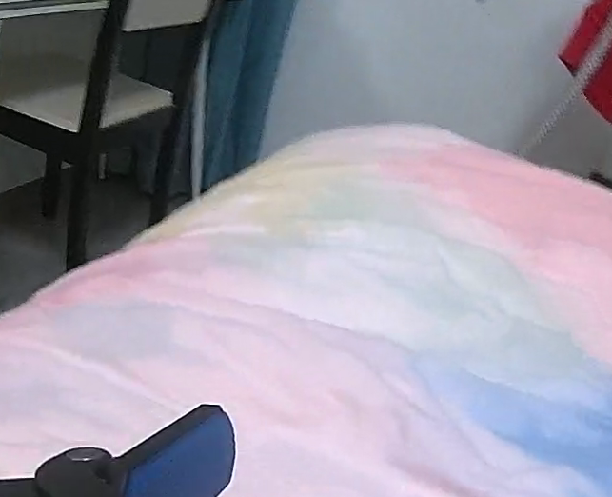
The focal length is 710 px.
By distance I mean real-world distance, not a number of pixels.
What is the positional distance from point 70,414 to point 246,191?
0.973 ft

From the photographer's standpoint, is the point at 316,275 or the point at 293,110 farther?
the point at 293,110

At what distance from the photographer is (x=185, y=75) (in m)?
1.528

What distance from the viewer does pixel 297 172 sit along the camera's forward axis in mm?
584

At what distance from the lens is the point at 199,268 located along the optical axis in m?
0.423

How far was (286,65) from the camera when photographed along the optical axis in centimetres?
191.2

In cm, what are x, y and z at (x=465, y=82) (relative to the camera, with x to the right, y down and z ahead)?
(39.3, -41.8, 170.6)

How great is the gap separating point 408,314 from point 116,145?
3.528 ft

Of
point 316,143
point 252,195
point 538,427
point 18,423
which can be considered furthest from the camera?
point 316,143

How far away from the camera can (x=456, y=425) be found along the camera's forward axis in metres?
0.331

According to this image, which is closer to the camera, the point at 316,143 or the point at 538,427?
the point at 538,427

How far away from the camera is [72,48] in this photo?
5.287 ft

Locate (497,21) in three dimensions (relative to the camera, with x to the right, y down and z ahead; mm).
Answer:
(457, -563, 1634)

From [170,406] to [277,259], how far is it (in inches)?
6.09

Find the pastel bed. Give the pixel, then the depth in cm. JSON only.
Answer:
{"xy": [376, 304], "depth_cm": 41.6}

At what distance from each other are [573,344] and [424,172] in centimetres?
22.2

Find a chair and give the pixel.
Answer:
(148, 28)

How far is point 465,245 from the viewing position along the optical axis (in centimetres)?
49.8

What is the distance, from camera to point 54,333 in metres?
0.344
